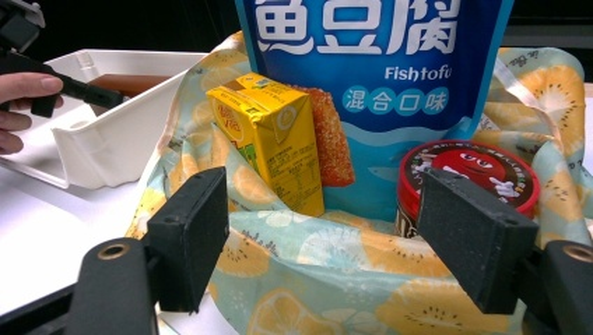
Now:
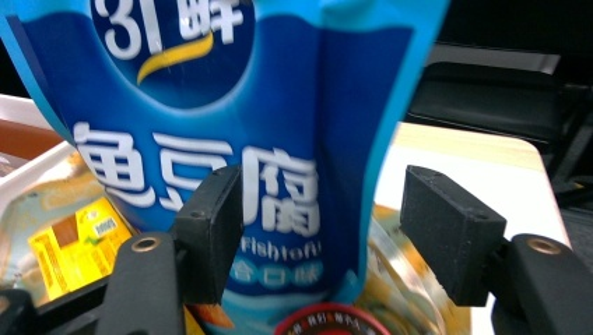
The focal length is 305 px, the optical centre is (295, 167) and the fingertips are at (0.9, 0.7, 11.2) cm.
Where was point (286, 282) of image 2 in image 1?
[417, 108]
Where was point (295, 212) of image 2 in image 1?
[440, 29]
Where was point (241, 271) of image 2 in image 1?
[381, 100]
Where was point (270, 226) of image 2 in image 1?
[413, 50]
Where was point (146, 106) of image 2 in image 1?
out of view
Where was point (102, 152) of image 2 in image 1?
[276, 10]
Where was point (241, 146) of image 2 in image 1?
out of view
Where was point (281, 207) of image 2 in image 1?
[428, 26]
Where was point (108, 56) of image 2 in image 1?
out of view
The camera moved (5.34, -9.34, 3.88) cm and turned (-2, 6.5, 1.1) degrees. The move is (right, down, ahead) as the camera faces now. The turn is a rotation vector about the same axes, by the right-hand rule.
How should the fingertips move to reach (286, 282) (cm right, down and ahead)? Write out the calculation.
Match in image 1: (417, 108)
Lens distortion: small
With the camera's turn undone = (417, 108) rotated by (2, -6.5, -1.1) degrees = (378, 97)
Parallax in y = 97 - 282 = -185 px
Pixels from centre = 97 - 167 = -70 px
Depth = (focal length * move down - pixels from centre * move ahead) / parallax = (305 * (-9.34) - (-70) * 3.88) / (-185) = (-2848.7 - (-271.6)) / (-185) = -2577.1 / (-185) = 13.9 cm
Right of the camera = (x - centre x) * depth / focal length = (286 - 295) * 13.9 / 305 = -0.4 cm
Down from the camera = (y - centre y) * depth / focal length = (282 - 167) * 13.9 / 305 = 5.2 cm
Offset = (right, down, depth) - fingertips = (-0.4, 5.2, 13.9) - (0.9, 0.7, 11.2) = (-1.3, 4.5, 2.7) cm
Would closing now pinch that exact spot? no
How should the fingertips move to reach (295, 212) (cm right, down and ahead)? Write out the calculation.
Match in image 1: (440, 29)
Lens distortion: small
With the camera's turn undone = (440, 29) rotated by (2, -6.5, -1.1) degrees = (399, 20)
Parallax in y = 20 - 212 = -192 px
Pixels from centre = 20 - 167 = -147 px
Depth = (focal length * move down - pixels from centre * move ahead) / parallax = (305 * (-9.34) - (-147) * 3.88) / (-192) = (-2848.7 - (-570.36)) / (-192) = -2278.34 / (-192) = 11.9 cm
Right of the camera = (x - centre x) * depth / focal length = (295 - 295) * 11.9 / 305 = 0.0 cm
Down from the camera = (y - centre y) * depth / focal length = (212 - 167) * 11.9 / 305 = 1.8 cm
Offset = (right, down, depth) - fingertips = (0.0, 1.8, 11.9) - (0.9, 0.7, 11.2) = (-0.9, 1.1, 0.7) cm
Would closing now pinch that exact spot? maybe
